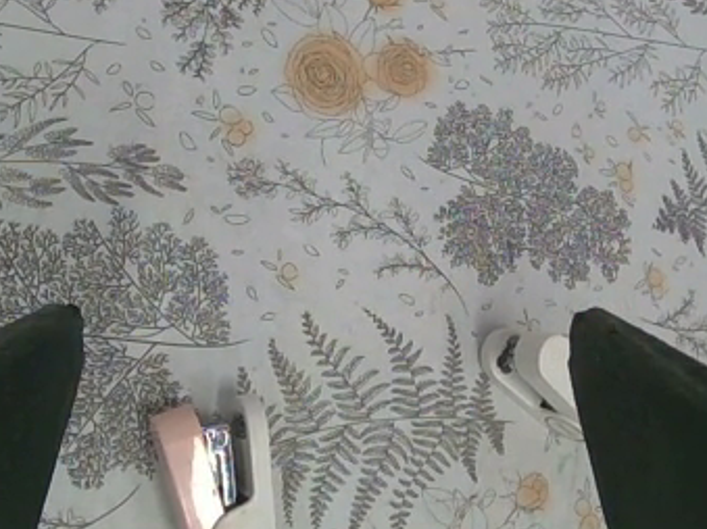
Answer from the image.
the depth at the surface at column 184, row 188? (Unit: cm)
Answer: 33.6 cm
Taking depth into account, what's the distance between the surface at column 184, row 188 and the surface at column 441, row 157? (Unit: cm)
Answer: 12.7 cm
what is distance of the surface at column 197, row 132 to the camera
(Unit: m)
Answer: 0.341 m
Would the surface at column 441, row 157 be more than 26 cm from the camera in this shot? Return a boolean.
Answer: true
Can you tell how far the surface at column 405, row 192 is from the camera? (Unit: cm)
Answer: 38.1 cm
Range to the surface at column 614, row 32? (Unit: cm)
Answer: 44.8 cm
